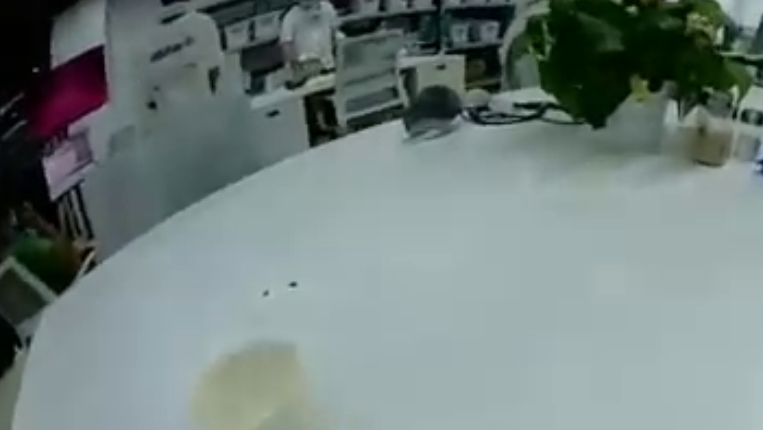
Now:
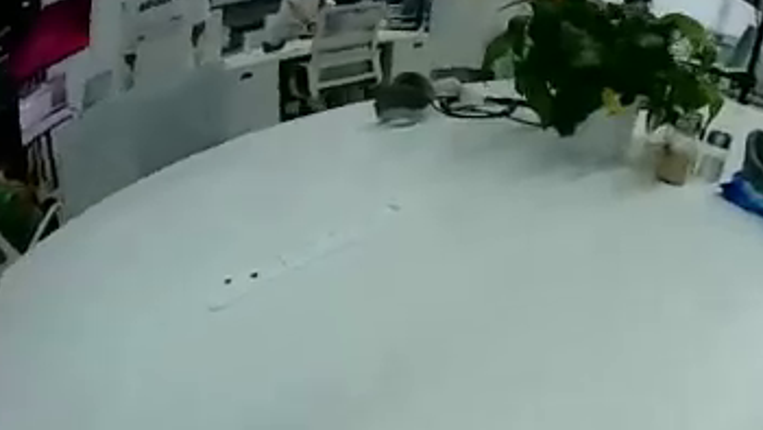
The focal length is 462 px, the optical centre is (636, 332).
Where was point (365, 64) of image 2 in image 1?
[390, 91]
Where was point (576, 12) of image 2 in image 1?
[591, 3]
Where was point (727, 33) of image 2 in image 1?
[745, 25]
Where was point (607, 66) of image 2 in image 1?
[630, 51]
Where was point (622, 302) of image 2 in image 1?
[670, 279]
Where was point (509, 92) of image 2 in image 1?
[537, 96]
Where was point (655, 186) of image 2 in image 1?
[692, 170]
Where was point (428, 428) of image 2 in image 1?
[475, 418]
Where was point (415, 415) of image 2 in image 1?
[460, 406]
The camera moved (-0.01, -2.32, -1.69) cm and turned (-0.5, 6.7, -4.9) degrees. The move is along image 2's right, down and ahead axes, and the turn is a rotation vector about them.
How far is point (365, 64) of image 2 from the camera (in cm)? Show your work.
Match in image 1: (390, 91)
Lens distortion: too large to triangulate
Depth by eye ≈ 214.3 cm
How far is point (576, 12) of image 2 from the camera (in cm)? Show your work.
Match in image 1: (591, 3)
Lens distortion: too large to triangulate
Depth by eye ≈ 57.0 cm
